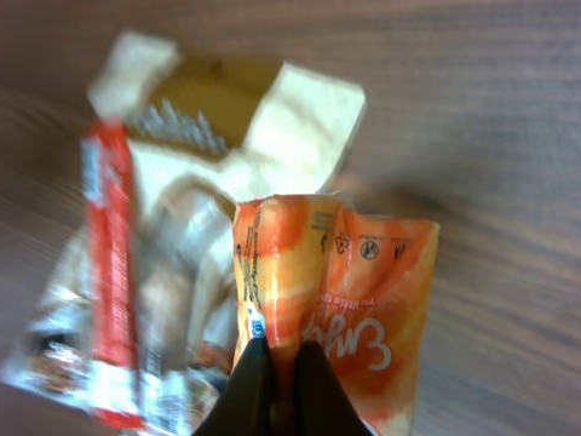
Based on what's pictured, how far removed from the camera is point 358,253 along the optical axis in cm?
9.9

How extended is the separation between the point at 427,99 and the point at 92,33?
0.212 m

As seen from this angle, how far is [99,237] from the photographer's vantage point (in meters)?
0.200

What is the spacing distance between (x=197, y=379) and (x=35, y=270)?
165 millimetres

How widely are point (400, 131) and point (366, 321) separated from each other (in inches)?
4.21

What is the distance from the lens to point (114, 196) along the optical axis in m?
0.197

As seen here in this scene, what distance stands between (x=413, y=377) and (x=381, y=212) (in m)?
0.089

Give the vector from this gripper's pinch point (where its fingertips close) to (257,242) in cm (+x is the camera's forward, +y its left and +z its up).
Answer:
(-0.5, 0.8, 2.9)

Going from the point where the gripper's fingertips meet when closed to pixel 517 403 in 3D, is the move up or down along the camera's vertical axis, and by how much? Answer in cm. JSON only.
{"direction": "down", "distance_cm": 4.3}

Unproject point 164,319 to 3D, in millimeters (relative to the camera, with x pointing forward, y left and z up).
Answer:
(192, 62, -49)

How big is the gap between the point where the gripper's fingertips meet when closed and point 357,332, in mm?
18

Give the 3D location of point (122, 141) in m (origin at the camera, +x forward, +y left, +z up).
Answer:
(0.199, 0.085, 0.039)

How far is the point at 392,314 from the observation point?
100mm

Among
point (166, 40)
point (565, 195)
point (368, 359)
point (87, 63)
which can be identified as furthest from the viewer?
point (87, 63)

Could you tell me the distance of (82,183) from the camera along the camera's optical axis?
25.6 centimetres

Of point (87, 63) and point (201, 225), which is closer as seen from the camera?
point (201, 225)

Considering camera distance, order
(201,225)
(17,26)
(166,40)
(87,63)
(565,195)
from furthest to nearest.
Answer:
(17,26)
(87,63)
(166,40)
(201,225)
(565,195)

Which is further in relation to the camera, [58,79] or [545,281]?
[58,79]

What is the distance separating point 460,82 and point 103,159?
0.575 ft

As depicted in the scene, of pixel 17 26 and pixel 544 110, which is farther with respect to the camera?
pixel 17 26

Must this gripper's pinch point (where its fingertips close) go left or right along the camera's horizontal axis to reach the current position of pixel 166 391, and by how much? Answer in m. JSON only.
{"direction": "left", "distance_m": 0.059}

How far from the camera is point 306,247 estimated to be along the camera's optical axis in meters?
0.088

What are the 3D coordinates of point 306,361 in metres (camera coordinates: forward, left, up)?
(0.079, -0.003, -0.029)

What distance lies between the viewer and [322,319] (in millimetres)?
93

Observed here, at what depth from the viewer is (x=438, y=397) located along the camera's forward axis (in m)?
0.175

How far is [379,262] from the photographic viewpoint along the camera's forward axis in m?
0.100
